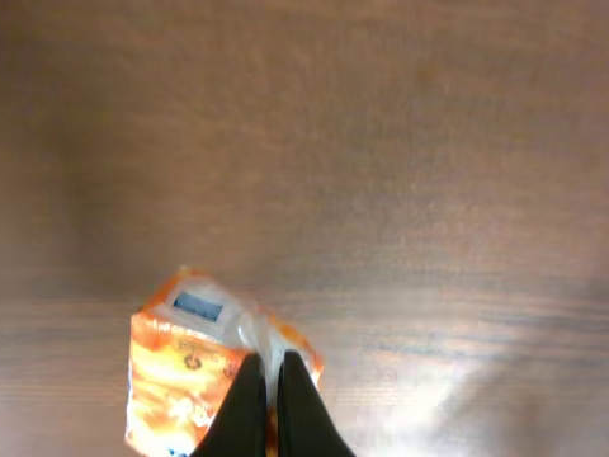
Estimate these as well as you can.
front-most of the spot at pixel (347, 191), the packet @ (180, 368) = packet @ (180, 368)
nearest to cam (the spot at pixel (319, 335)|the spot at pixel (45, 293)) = spot at pixel (45, 293)
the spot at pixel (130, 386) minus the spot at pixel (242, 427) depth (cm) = 4.0
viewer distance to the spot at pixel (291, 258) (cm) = 20.2
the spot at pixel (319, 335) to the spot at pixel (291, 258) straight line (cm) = 4.3
